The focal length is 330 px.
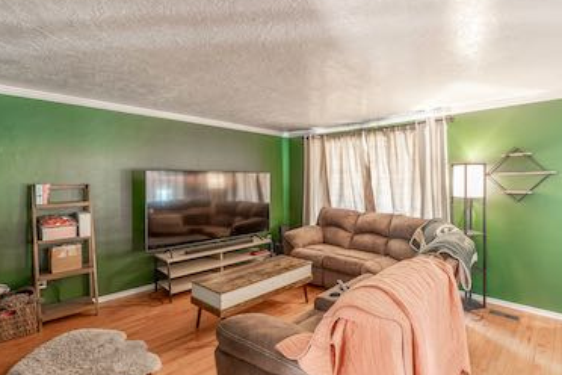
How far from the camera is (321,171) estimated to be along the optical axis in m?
5.30

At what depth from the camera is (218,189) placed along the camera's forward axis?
4.76 meters

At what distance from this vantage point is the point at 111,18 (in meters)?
2.12

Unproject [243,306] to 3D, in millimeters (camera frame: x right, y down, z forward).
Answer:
(-267, 1106, 3274)

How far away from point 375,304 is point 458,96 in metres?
2.81

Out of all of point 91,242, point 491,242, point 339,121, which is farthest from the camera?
point 339,121

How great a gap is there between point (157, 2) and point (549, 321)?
13.5ft

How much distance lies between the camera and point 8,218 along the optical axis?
3.84m

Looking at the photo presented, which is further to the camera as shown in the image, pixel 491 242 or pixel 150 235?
pixel 150 235

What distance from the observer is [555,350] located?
7.52 ft

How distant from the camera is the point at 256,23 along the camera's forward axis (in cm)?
197

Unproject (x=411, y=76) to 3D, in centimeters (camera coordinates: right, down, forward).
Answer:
(117, -97, 264)

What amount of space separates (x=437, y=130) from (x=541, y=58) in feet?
5.53

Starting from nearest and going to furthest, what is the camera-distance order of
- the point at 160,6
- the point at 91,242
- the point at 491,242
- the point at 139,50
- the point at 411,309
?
1. the point at 411,309
2. the point at 160,6
3. the point at 139,50
4. the point at 491,242
5. the point at 91,242

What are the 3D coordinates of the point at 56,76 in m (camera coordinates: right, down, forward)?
(-1.83, -0.97, 3.38)

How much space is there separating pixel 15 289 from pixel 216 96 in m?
2.63

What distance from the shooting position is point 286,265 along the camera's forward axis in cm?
369

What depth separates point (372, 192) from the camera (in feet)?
15.1

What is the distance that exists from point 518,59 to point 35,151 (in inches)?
178

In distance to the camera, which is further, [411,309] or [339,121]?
[339,121]

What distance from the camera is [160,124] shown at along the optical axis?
15.2 feet

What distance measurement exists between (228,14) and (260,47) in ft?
1.50

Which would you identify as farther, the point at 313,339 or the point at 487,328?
the point at 487,328
